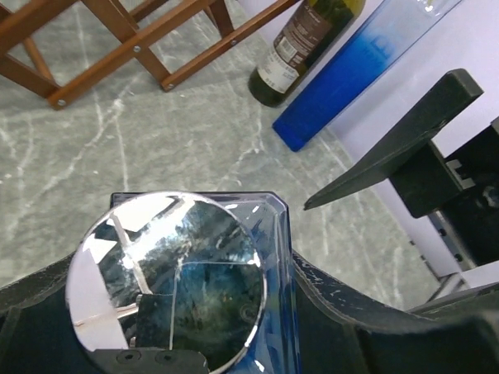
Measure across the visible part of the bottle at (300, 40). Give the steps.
True span ≈ 6.5 cm
Edges: (285, 27), (319, 57)
Span in pixels = √((319 − 285)² + (57 − 27)²) = 45 px
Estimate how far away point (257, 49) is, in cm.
67.0
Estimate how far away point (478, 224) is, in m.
0.235
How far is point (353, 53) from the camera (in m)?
0.449
